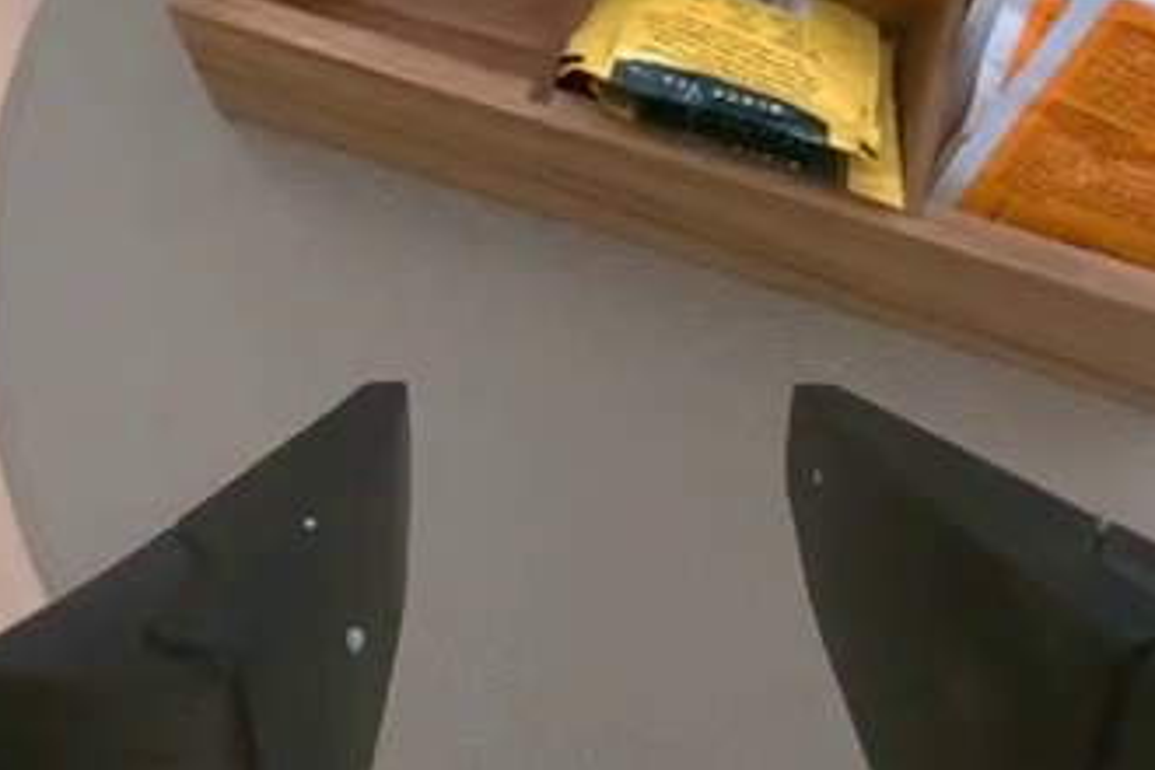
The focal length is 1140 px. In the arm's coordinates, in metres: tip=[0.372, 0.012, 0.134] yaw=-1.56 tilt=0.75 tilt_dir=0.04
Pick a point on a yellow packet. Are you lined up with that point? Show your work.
Yellow packet: at (726, 57)
Where the gripper would land if lowered vertically: (576, 577)
Error right in the picture ≈ 0.031 m
Error up in the picture ≈ 0.097 m
Picture right, in the arm's axes = (cos(yaw), sin(yaw)) = (cos(-1.56), sin(-1.56)) = (0.011, -1.000)
Picture up, in the arm's axes = (-sin(yaw), cos(yaw)) = (1.000, 0.011)
Move = error right × picture right + error up × picture up = 0.031 × (0.011, -1.000) + 0.097 × (1.000, 0.011) = (0.097, -0.030) m
Target = tip + move = (0.372, 0.012) + (0.097, -0.030) = (0.469, -0.018) m
Distance to move = √(0.097² + (-0.030)²) = 0.102 m
Lined up (within 0.02 m)? 0.102 ≥ 0.02, so no
